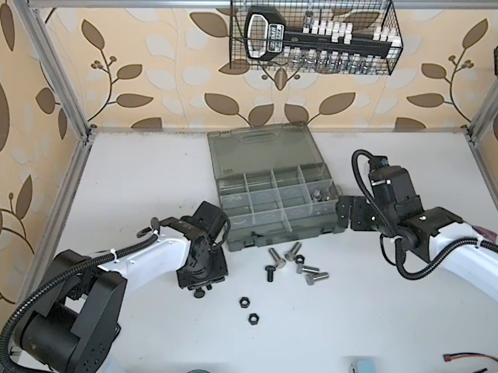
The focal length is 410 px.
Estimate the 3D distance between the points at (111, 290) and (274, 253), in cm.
54.2
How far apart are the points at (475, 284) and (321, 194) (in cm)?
53.2
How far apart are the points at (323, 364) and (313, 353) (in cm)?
2.9
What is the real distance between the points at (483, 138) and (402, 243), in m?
0.799
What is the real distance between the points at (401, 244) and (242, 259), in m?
0.438
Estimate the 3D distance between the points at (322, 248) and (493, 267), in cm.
48.1
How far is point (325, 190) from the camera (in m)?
1.077
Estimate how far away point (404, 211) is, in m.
0.672
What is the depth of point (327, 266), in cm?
94.3
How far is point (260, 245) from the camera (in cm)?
98.0
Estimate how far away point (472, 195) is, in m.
1.081
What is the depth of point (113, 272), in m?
0.496
